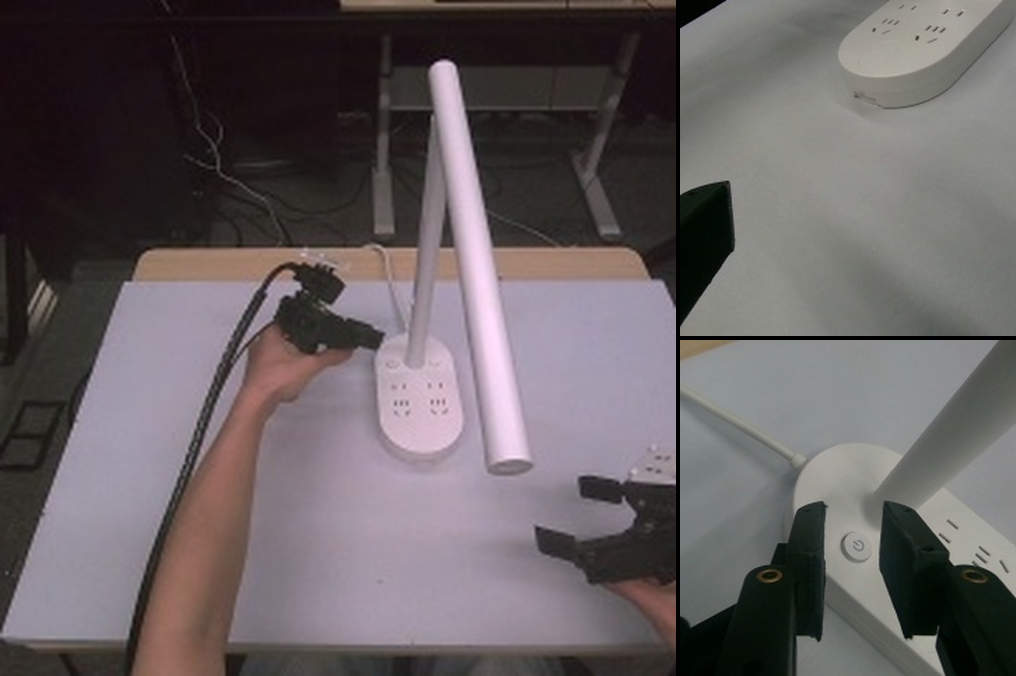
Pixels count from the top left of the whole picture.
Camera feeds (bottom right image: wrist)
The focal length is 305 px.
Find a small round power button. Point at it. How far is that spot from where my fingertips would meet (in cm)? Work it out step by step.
Where the fingertips would meet: pixel (851, 528), depth ≈ 11.4 cm
Small round power button: pixel (855, 548), depth ≈ 15.2 cm
Ahead = object depth - fingertip depth = 15.2 - 11.4 = 3.8 cm
Right of the fingertips ≈ 0.5 cm
Down from the fingertips ≈ 1.2 cm
Straight-line distance = sqrt(ahead^2 + right^2 + down^2) = sqrt(3.8^2 + 0.5^2 + 1.2^2) = 4.0 cm
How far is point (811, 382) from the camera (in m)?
0.248
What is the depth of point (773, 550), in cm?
17.2
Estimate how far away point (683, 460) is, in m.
0.181
